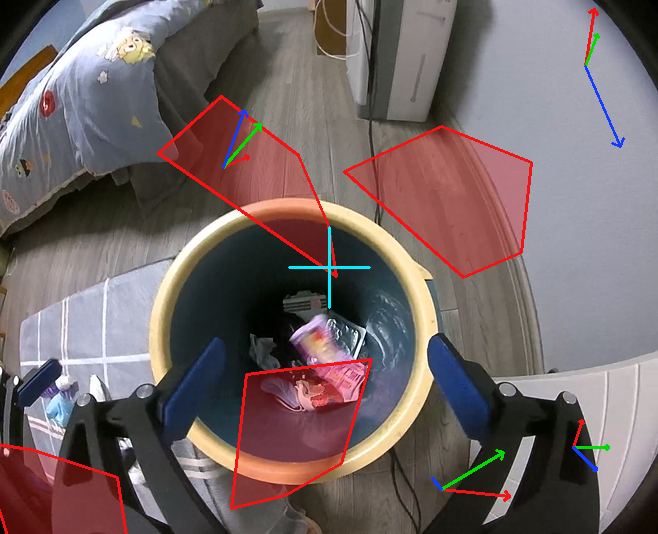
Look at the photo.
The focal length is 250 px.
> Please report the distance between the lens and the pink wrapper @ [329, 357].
About 32.7 cm.
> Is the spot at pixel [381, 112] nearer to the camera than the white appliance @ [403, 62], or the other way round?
The white appliance @ [403, 62].
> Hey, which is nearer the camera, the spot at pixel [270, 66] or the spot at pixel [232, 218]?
The spot at pixel [232, 218].
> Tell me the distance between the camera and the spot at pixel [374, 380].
About 29.6 cm.
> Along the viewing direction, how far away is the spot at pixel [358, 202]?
About 56.2 cm.
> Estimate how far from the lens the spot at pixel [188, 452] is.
About 17.4 cm.
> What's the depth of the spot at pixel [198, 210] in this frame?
About 56.5 cm.
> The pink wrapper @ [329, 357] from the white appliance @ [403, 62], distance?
About 72.6 cm.
